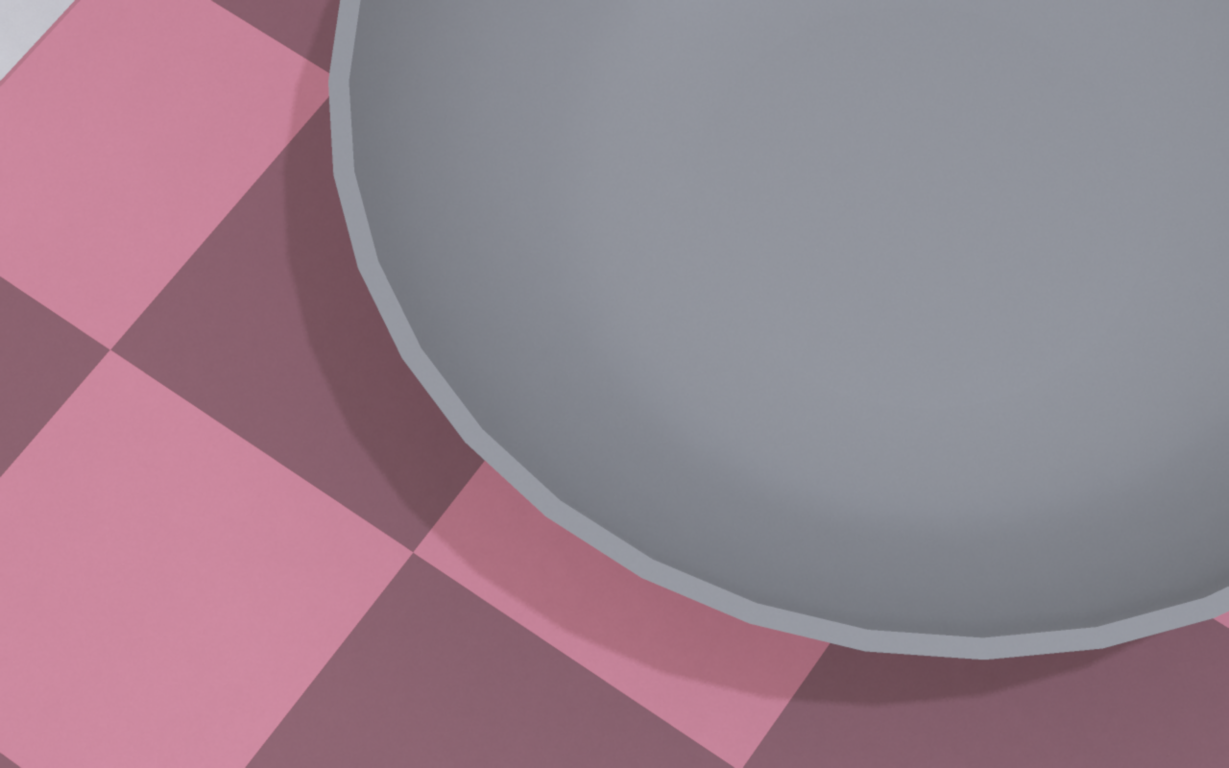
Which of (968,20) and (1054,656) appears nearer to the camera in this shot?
(1054,656)

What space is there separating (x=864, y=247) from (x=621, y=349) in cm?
4.3

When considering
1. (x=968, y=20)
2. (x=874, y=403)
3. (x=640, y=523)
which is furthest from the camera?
(x=968, y=20)

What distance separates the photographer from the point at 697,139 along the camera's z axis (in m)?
0.414

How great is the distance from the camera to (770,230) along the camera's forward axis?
407 millimetres

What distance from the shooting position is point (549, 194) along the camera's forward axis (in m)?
0.404

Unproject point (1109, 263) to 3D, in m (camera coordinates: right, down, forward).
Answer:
(0.078, -0.019, 0.404)

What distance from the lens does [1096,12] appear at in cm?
42.3

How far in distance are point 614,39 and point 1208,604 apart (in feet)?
0.457

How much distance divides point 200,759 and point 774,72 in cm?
14.3

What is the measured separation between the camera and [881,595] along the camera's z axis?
0.363m

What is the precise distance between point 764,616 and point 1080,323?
0.292 feet

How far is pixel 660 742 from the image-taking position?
0.377 metres

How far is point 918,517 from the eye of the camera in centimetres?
38.2

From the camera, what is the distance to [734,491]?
38.2cm

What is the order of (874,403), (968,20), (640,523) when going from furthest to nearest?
1. (968,20)
2. (874,403)
3. (640,523)

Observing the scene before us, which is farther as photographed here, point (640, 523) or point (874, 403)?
point (874, 403)

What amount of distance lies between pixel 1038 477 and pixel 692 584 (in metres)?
0.071

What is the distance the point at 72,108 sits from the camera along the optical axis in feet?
1.389

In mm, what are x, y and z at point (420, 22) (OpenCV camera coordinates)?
(-30, -55, 395)

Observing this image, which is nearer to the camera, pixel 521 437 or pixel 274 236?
pixel 521 437

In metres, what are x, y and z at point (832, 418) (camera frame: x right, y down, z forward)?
(0.033, 0.005, 0.393)

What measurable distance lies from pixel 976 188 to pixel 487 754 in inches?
4.69
